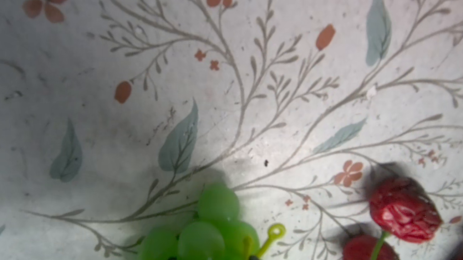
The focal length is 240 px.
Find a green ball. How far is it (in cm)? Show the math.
Location: (200, 242)
Endpoints: (178, 243), (224, 243)
Span in the image = 224 − 178 = 46 px
Actual span ≈ 1.7 cm
Distance from the camera = focal length × actual span / span in the image = 240 × 1.7 / 46 = 8.9 cm
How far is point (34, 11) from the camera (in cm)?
7.9
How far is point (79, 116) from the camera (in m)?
0.093
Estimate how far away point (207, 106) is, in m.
0.100
